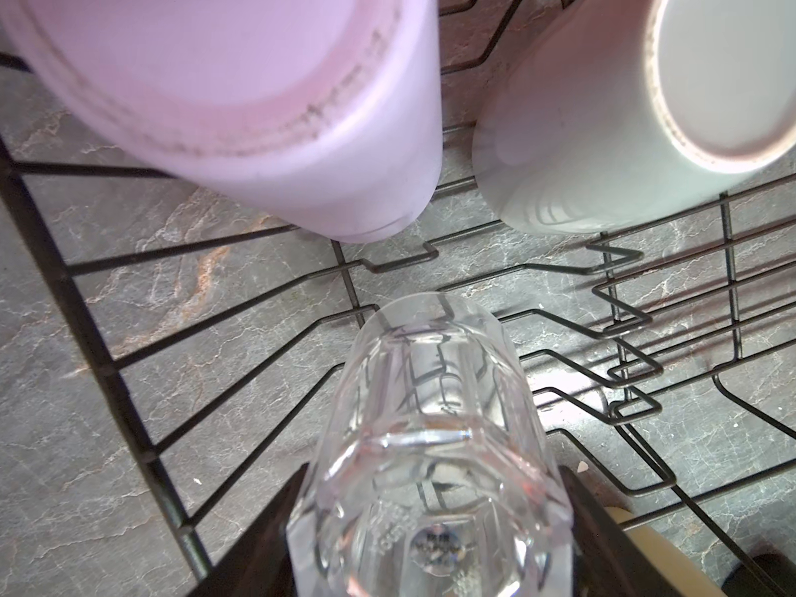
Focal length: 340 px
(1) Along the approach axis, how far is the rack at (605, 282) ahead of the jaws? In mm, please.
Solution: 142 mm.
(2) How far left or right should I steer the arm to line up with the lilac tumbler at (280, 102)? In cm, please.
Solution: Left by 2.1 cm.
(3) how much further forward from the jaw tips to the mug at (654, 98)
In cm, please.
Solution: 2.6 cm.
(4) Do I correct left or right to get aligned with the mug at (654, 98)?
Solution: Right.
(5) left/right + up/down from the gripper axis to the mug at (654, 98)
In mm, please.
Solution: Right by 52 mm / up by 91 mm.
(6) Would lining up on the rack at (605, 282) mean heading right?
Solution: Yes.
